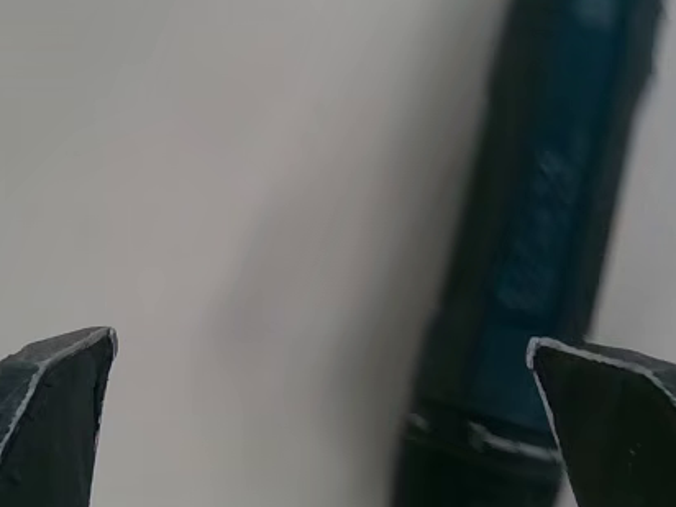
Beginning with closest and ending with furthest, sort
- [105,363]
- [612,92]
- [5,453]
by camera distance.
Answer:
[5,453]
[105,363]
[612,92]

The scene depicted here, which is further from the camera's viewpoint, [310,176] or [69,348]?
[310,176]

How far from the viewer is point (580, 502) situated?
0.092 meters

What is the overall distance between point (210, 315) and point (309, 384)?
0.096 feet

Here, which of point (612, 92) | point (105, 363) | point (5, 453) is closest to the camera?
point (5, 453)

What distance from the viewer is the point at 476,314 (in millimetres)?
144

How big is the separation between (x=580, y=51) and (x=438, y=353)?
0.072 meters

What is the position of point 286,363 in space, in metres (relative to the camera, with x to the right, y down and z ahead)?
(-0.012, 0.027, 0.157)

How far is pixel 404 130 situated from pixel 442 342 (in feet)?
0.180

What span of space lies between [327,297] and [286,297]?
0.010 metres

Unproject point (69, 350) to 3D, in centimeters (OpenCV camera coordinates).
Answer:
(-3.4, 1.2, 7.9)

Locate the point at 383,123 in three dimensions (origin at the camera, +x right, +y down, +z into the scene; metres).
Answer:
(0.011, -0.033, 0.166)

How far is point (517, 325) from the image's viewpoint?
0.458 feet

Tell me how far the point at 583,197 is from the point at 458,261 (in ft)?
0.097

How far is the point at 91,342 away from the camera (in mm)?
87

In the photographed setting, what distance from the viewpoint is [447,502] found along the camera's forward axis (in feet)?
0.455

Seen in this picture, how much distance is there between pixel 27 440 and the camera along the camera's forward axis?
6.4cm

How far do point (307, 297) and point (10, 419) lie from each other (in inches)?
3.94

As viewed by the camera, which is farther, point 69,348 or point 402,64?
point 402,64

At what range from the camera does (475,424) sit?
0.454 ft

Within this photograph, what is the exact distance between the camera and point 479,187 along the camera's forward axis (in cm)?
15.2

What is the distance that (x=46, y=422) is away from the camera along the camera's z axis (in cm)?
7.0

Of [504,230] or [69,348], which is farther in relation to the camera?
[504,230]
